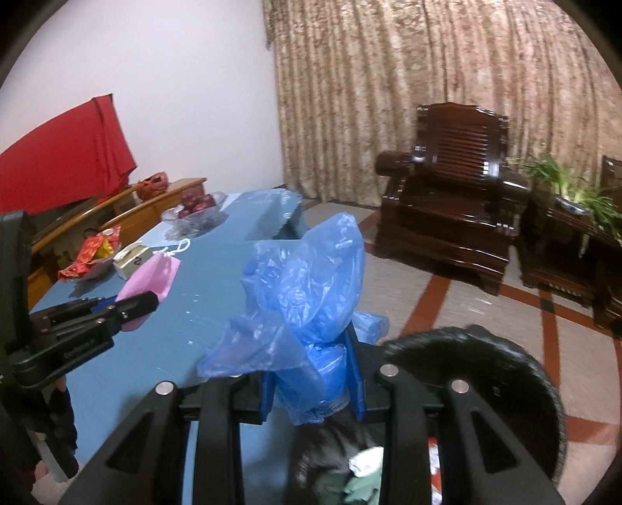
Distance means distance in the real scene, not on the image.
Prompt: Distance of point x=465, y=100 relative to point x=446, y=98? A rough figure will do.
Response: 147 millimeters

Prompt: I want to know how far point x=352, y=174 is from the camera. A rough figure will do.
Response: 2178 millimeters

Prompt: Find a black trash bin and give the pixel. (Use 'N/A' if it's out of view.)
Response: x=485, y=361

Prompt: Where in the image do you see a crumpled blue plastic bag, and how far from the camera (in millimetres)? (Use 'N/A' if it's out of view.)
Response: x=306, y=288, 105 millimeters

